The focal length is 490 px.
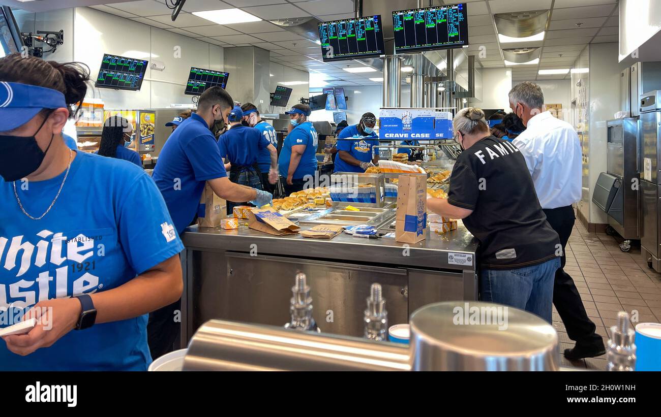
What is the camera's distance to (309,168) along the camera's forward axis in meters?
7.04

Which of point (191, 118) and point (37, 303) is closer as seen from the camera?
point (37, 303)

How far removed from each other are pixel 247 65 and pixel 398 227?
30.6 feet

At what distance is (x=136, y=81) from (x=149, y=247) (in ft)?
27.0

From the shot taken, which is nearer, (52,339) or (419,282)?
(52,339)

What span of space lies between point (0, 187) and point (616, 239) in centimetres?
898

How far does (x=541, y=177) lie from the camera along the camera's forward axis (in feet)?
11.7

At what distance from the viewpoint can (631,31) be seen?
5848 mm

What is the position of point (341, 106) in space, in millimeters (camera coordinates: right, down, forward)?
(412, -3848, 18359)

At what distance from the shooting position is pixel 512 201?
2.57 m

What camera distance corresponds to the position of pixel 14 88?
1214mm

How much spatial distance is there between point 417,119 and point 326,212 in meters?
1.20

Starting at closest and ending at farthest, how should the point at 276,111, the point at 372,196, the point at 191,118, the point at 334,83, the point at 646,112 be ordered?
1. the point at 191,118
2. the point at 372,196
3. the point at 646,112
4. the point at 276,111
5. the point at 334,83

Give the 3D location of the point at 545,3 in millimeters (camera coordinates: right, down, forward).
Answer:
(3242, -3085, 7340)

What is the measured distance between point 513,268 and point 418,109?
6.59 ft

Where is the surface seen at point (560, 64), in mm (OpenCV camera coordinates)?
(6042, -3792, 12805)

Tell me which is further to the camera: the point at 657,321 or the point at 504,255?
the point at 657,321

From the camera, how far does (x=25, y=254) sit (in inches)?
50.9

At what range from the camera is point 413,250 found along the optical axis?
2.55m

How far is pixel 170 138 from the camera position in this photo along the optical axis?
3031 millimetres

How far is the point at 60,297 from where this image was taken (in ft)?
4.29

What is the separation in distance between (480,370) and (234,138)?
5681 millimetres

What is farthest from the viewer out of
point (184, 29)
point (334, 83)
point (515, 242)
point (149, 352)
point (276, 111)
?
point (334, 83)
